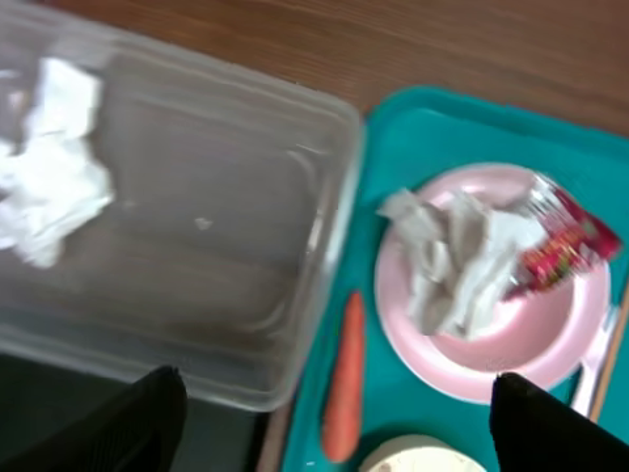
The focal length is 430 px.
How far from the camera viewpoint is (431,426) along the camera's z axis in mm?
341

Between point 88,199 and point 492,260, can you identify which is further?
point 88,199

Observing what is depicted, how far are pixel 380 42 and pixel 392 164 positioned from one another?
10.1cm

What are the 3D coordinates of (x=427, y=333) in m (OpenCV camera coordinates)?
(0.074, 0.063, 0.272)

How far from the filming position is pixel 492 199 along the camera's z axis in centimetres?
32.4

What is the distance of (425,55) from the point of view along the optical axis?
13.56 inches

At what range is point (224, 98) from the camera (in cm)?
34.1

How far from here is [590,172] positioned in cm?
34.2

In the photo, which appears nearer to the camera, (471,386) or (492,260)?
(492,260)

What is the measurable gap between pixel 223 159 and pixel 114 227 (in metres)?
0.100

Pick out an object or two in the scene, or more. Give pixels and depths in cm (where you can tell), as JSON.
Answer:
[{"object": "pink plate", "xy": [509, 346], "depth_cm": 32.1}, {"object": "crumpled napkin", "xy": [38, 172], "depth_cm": 30.1}, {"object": "carrot", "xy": [341, 374], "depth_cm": 32.2}, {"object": "clear tub", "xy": [313, 302]}, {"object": "red wrapper", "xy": [561, 249], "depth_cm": 26.2}]

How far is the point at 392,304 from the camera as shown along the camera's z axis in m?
0.326

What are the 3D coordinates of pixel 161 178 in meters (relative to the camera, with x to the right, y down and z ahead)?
(-0.119, -0.045, 0.340)

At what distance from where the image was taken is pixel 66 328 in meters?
0.337

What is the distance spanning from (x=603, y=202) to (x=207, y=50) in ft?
1.147

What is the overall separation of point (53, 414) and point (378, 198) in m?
0.306

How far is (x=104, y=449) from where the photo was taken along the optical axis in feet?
0.216
